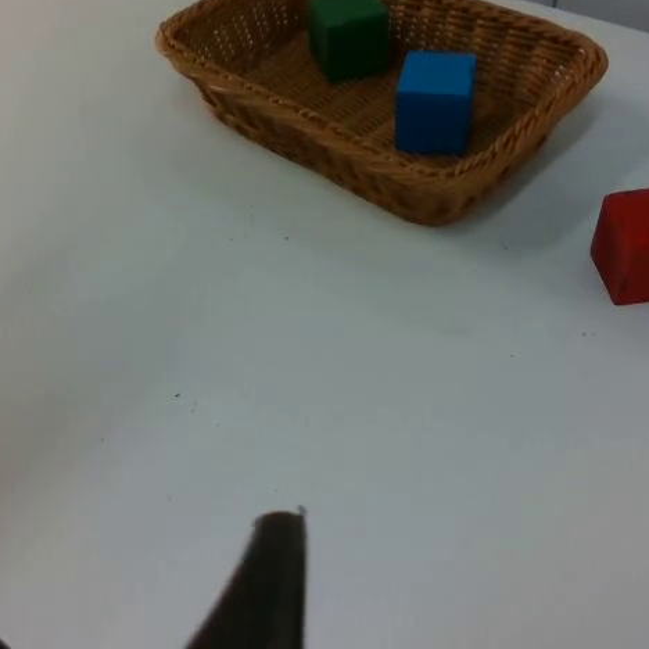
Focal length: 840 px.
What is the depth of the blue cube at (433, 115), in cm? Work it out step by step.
Physical size ≈ 6.8 cm
Endpoints: (431, 153), (438, 53)
Apparent size = √((438 − 431)² + (153 − 53)²) = 100 px
Distance = focal length × physical size / apparent size = 840 × 6.8 / 100 = 57.1 cm
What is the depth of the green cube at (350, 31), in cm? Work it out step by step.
Physical size ≈ 6.6 cm
Endpoints: (309, 40), (389, 24)
Apparent size = √((389 − 309)² + (40 − 24)²) = 82 px
Distance = focal length × physical size / apparent size = 840 × 6.6 / 82 = 67.6 cm
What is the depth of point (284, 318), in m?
0.532
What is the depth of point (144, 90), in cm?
71.5
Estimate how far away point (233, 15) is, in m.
0.679
